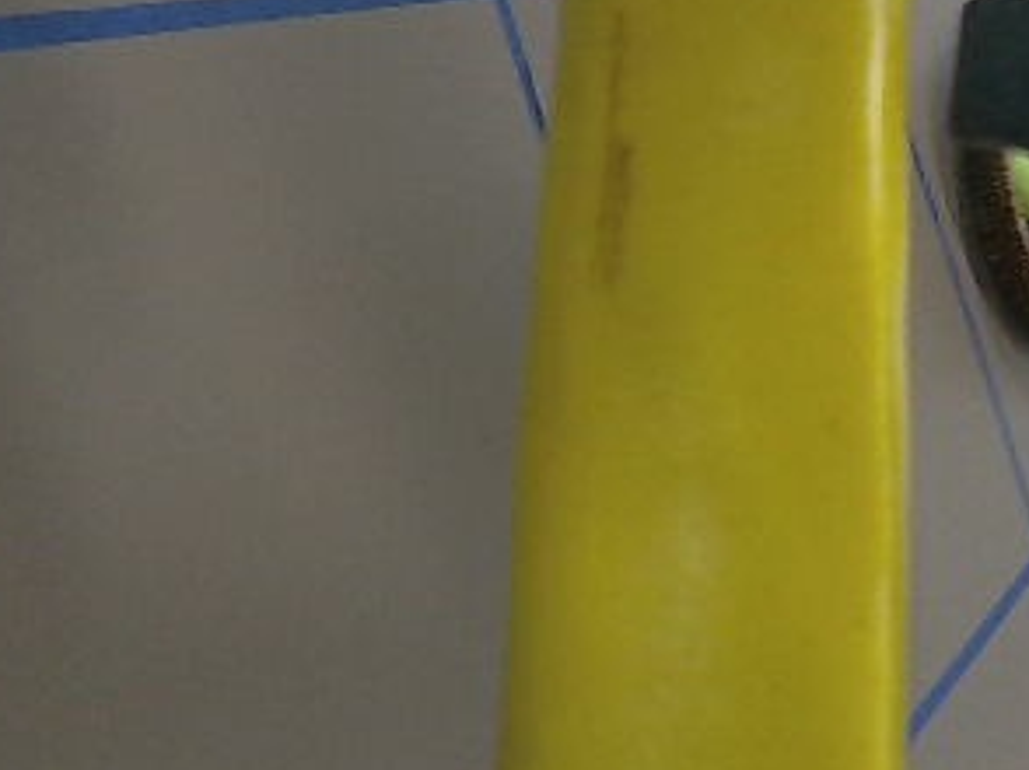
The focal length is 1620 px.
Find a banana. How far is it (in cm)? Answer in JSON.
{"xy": [701, 750], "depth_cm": 12.0}
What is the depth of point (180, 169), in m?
0.504
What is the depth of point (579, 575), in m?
0.125
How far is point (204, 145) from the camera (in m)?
0.515
